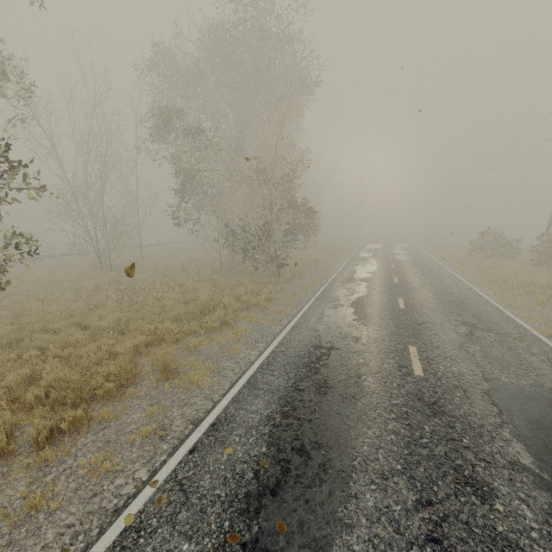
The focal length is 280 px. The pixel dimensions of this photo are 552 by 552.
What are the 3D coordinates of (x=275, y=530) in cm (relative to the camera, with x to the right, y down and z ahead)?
(0, 280, 304)

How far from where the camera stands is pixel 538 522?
9.98ft

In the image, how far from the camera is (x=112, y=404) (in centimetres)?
555

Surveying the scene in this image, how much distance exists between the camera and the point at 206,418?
495cm

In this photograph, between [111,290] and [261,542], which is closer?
[261,542]

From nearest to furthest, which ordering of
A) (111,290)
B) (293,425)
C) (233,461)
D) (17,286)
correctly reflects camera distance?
(233,461)
(293,425)
(111,290)
(17,286)

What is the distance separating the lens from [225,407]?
205 inches

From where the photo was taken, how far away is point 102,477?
4.00m

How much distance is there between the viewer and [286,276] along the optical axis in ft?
56.0

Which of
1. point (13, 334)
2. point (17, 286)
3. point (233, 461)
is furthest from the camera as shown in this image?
point (17, 286)

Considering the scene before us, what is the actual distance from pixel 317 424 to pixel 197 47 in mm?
22291

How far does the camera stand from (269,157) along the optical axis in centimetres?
1457

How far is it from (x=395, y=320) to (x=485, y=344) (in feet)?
8.10

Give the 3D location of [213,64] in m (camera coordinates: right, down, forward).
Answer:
(-4.00, -13.56, 17.67)

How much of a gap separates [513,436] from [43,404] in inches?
334

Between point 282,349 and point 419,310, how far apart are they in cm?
593

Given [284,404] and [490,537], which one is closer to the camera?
[490,537]

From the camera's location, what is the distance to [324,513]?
318 centimetres

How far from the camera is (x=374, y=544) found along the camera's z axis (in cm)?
286

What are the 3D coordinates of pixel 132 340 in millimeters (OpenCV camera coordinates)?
(-3933, 1760, 7559)

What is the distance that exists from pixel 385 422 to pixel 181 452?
10.8 feet

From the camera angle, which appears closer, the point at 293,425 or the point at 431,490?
the point at 431,490

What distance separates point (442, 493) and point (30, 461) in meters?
5.91
